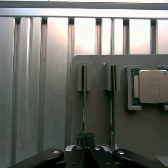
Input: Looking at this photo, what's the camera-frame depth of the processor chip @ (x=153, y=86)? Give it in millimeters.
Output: 179 mm
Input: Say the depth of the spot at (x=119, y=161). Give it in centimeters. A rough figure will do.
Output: 9 cm
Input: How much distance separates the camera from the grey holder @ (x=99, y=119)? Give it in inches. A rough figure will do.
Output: 7 in
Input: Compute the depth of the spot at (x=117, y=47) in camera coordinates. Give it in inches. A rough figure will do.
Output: 8 in
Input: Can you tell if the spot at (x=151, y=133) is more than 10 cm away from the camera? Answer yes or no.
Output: Yes
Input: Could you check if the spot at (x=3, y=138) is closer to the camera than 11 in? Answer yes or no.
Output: Yes
